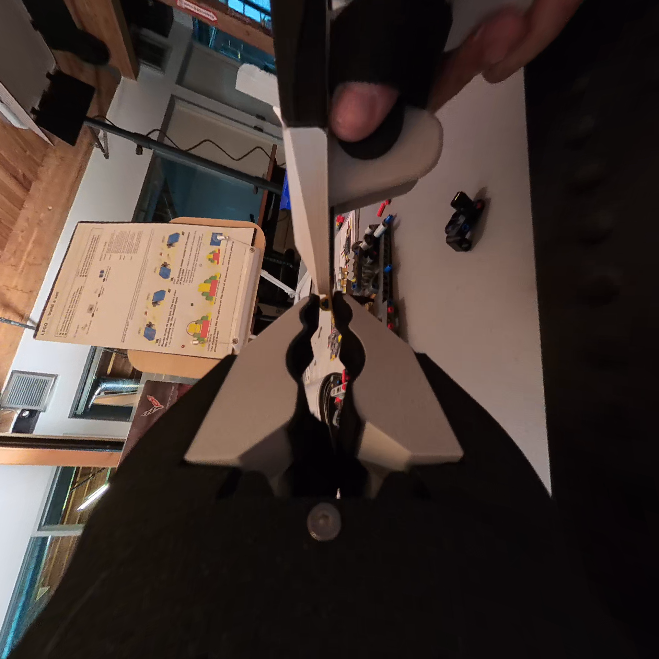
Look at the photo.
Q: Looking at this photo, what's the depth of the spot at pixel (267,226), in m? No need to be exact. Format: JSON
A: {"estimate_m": 2.1}
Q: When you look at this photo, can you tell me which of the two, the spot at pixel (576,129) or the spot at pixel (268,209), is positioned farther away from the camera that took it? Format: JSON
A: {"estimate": "spot at pixel (268,209)"}
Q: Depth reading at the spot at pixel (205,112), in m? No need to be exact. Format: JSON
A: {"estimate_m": 4.4}
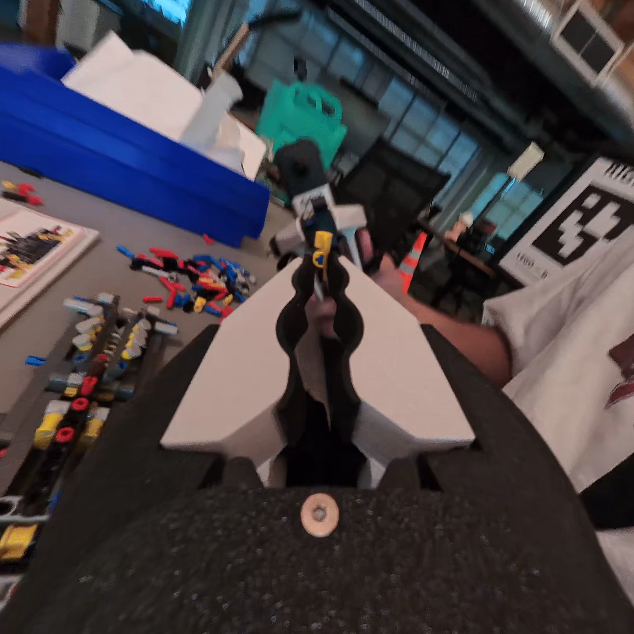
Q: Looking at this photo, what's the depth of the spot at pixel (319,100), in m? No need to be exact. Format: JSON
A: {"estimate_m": 1.1}
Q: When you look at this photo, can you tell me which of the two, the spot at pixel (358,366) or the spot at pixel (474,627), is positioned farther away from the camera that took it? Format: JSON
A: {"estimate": "spot at pixel (358,366)"}
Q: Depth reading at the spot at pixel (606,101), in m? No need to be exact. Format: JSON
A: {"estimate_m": 3.0}
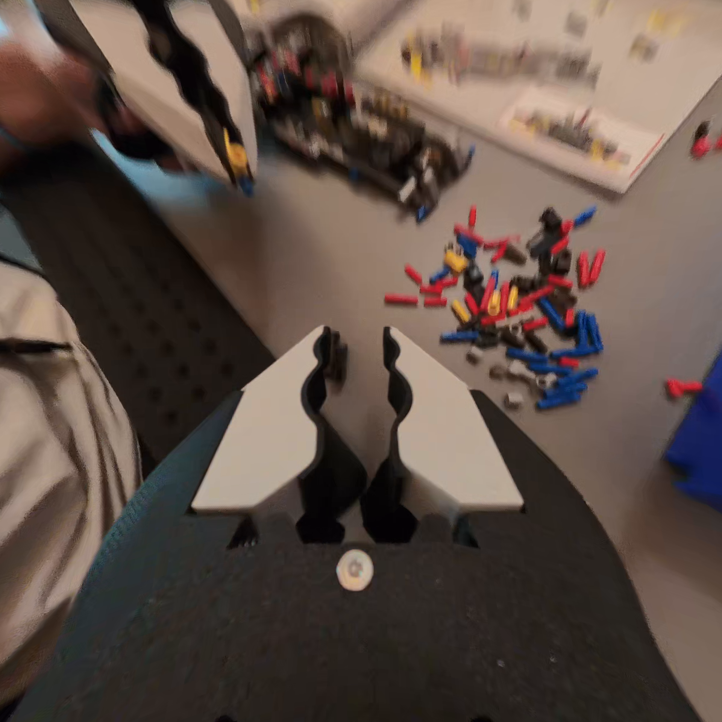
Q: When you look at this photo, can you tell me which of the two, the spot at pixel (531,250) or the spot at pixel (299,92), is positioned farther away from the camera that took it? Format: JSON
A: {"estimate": "spot at pixel (299,92)"}
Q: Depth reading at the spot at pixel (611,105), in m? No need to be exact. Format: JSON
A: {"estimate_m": 0.2}
